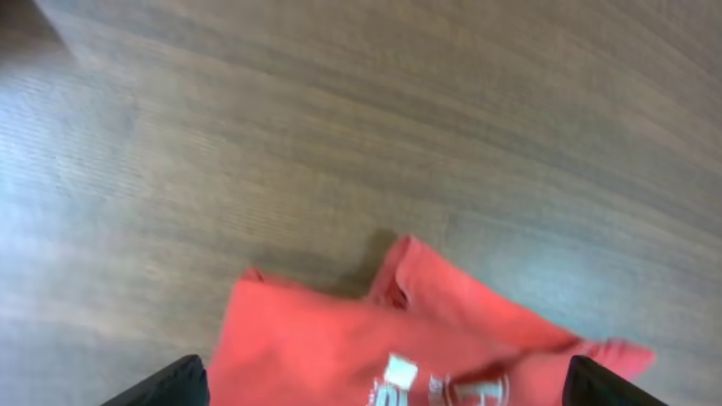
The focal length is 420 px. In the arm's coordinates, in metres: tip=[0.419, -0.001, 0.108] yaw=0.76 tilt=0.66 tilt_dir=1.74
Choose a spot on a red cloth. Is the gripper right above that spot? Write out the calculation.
Red cloth: at (413, 374)
Going straight down, the gripper lands at: (291, 314)
Gap right in the picture ≈ 0.065 m
Gap up in the picture ≈ -0.034 m
Picture right, in the arm's axes = (cos(yaw), sin(yaw)) = (cos(0.76), sin(0.76)) = (0.725, 0.689)
Picture up, in the arm's axes = (-sin(yaw), cos(yaw)) = (-0.689, 0.725)
Move = gap right × picture right + gap up × picture up = 0.065 × (0.725, 0.689) + (-0.034) × (-0.689, 0.725) = (0.071, 0.020) m
Target = tip + move = (0.419, -0.001) + (0.071, 0.020) = (0.490, 0.019) m
Length of the move = √(0.071² + 0.020²) = 0.074 m
Lined up (within 0.02 m)? 0.074 ≥ 0.02, so no
